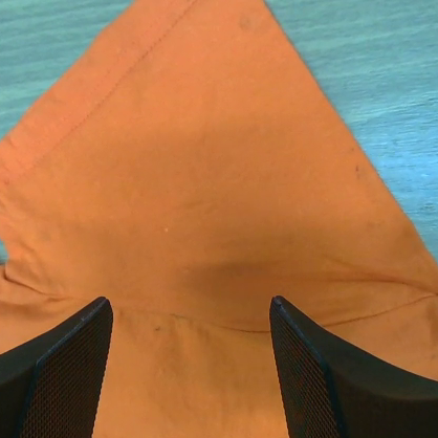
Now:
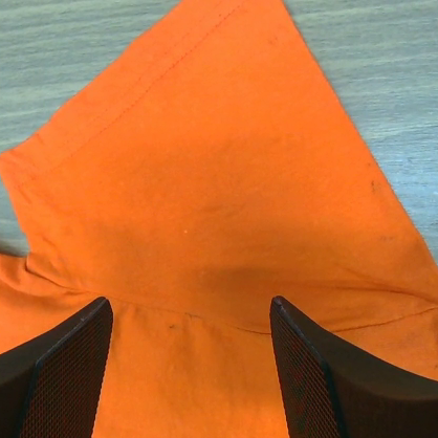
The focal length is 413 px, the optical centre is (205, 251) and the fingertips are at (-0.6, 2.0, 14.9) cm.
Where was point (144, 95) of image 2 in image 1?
[114, 90]
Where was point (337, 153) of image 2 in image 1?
[319, 138]
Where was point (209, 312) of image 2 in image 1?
[195, 312]
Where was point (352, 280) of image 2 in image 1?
[341, 271]
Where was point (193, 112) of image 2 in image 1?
[166, 104]
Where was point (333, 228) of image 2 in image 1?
[319, 218]
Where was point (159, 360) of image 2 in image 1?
[147, 364]
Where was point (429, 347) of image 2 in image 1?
[424, 337]
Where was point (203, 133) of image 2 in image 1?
[178, 126]
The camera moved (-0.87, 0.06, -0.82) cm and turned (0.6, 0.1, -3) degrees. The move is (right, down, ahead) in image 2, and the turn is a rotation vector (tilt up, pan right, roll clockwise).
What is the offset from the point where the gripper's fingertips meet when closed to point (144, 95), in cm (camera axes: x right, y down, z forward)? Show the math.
In image 1: (114, 90)
Lens distortion: small
Without the rotation = (114, 90) rotated by (-0.6, -0.1, 3) degrees = (122, 90)
Parallax in x = 122 - 144 = -22 px
Pixels from centre = 122 - 205 = -83 px
Depth = (focal length * move right - pixels from centre * move ahead) / parallax = (413 * (-0.87) - (-83) * (-0.82)) / (-22) = (-359.31 - 68.06) / (-22) = -427.37 / (-22) = 19.4 cm
Right of the camera = (x - centre x) * depth / focal length = (144 - 205) * 19.4 / 413 = -2.9 cm
Down from the camera = (y - centre y) * depth / focal length = (95 - 251) * 19.4 / 413 = -7.3 cm
From the fingertips = (right, down, depth) - fingertips = (-2.9, -7.3, 19.4) - (-0.6, 2.0, 14.9) = (-2.3, -9.3, 4.5) cm
Between the fingers? no
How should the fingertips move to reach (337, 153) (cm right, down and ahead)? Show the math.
In image 1: (319, 138)
Lens distortion: small, but the shift is too small to rely on once the turn is undone
Depth: about 18.0 cm
Right of the camera = (x - centre x) * depth / focal length = (337 - 205) * 18.0 / 413 = 5.8 cm
Down from the camera = (y - centre y) * depth / focal length = (153 - 251) * 18.0 / 413 = -4.3 cm
From the fingertips = (right, down, depth) - fingertips = (5.8, -4.3, 18.0) - (-0.6, 2.0, 14.9) = (6.4, -6.3, 3.1) cm
Between the fingers? no
